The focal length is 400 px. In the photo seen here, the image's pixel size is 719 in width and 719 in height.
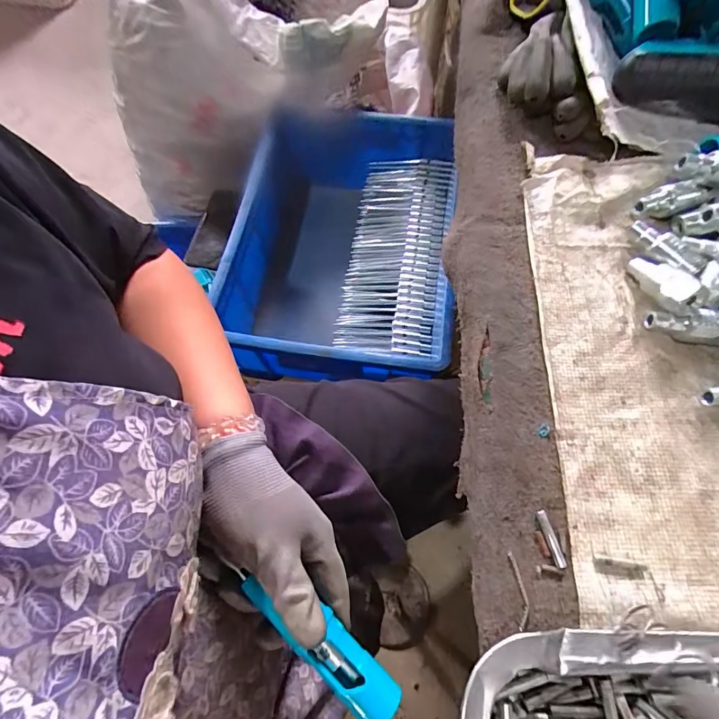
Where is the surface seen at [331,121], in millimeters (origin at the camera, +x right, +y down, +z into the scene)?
(-44, -369, 622)

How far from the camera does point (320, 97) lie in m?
0.66

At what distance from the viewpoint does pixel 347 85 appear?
64.6 cm

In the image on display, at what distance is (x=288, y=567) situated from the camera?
0.25 m

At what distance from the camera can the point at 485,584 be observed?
0.21 meters

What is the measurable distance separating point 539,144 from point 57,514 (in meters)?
0.40

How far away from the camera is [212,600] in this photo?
10.53 inches

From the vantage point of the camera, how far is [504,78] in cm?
35.8

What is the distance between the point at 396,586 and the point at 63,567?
2.174ft

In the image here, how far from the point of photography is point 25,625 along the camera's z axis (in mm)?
146

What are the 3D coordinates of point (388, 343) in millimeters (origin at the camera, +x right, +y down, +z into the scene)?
(39, -21, 530)

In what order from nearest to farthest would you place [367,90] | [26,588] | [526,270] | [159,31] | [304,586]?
[26,588] → [304,586] → [526,270] → [159,31] → [367,90]

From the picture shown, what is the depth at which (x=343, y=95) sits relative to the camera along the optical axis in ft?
2.18

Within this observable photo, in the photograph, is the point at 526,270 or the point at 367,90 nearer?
the point at 526,270

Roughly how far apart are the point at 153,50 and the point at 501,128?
0.53 meters

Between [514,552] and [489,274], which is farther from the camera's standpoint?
[489,274]

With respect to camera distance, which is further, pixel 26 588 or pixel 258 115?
pixel 258 115

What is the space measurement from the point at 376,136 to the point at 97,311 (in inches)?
21.70

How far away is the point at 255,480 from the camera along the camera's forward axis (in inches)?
10.28

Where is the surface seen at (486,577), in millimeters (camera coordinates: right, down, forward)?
(69, 117, 216)

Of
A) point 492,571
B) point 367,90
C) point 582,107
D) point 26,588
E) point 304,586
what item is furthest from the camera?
point 367,90

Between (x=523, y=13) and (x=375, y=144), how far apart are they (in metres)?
0.29

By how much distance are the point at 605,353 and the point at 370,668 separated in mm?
253
